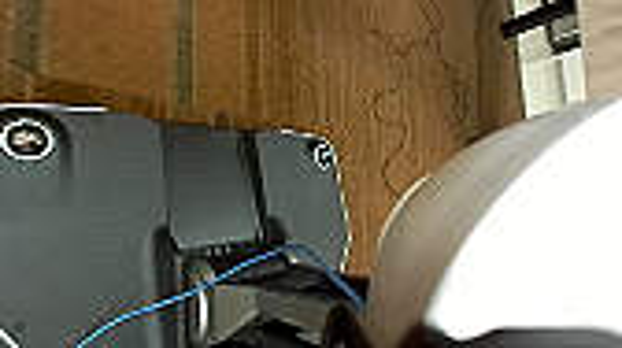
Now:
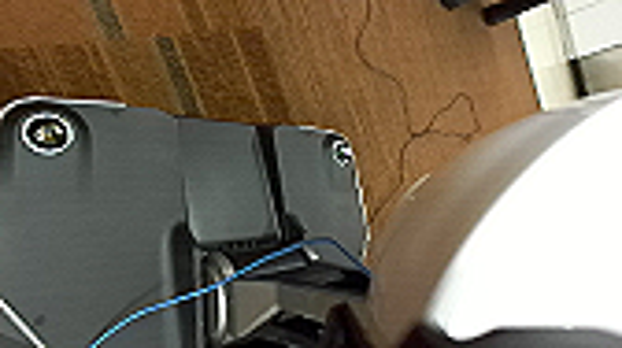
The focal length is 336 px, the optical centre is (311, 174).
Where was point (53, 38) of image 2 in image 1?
[134, 45]
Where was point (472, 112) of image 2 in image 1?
hidden
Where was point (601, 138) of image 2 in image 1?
moved
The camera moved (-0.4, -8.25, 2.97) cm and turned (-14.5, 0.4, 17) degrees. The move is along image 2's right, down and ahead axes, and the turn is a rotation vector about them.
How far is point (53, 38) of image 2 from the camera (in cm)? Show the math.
In image 1: (134, 45)
Lens distortion: small
With the camera's turn undone = (134, 45) rotated by (14.5, -0.4, -17) degrees = (62, 5)
Shift in y = 5 − 38 = -33 px
Pixels from centre = 5 − 174 = -169 px
Depth = (focal length × move down − pixels from centre × move ahead) / shift = (336 × (-8.25) − (-169) × 2.97) / (-33) = (-2772 − (-501.93)) / (-33) = -2270.07 / (-33) = 68.8 cm
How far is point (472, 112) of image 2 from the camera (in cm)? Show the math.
In image 1: hidden, so can't triangulate
Estimated depth ≈ 184.4 cm
